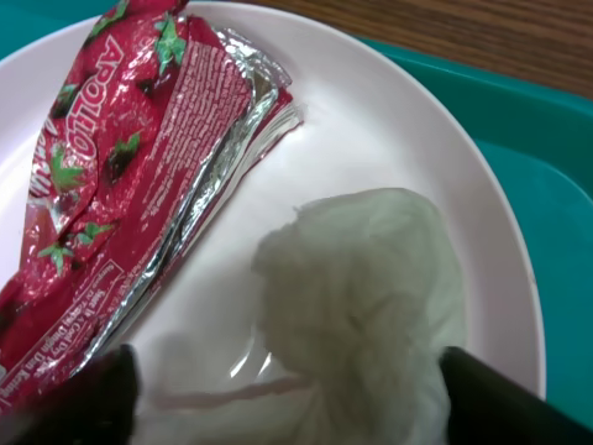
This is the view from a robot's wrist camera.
Looking at the teal tray @ (x=591, y=177) and the plate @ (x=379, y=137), the one closer to the robot's fingers is the plate.
Lining my fingers up with the red wrapper takes a sideways move of 3.0 centimetres left.
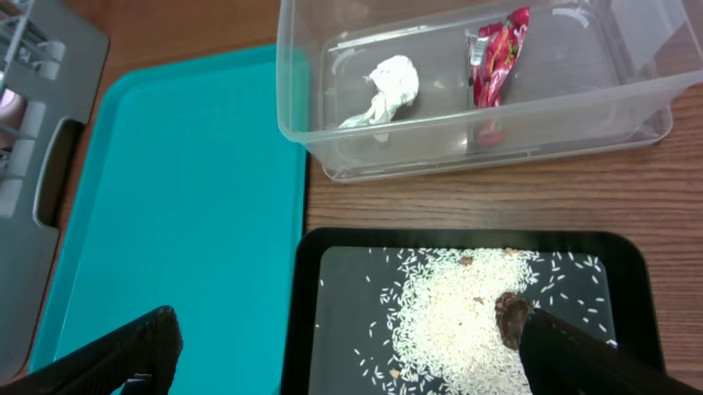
Looking at the black tray @ (x=626, y=308) and the teal tray @ (x=183, y=232), the one closer to the robot's fingers is the black tray.
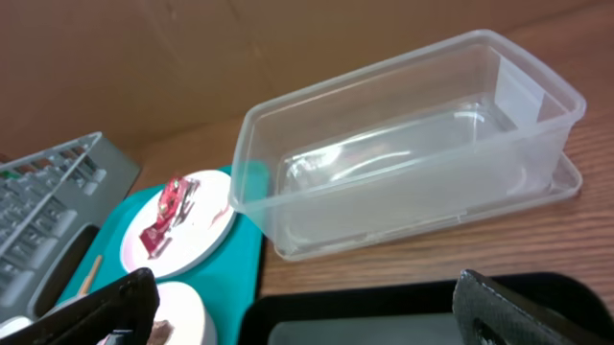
Looking at the plate @ (x=197, y=235) and the teal tray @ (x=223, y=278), the one closer to the robot's fingers is the teal tray.
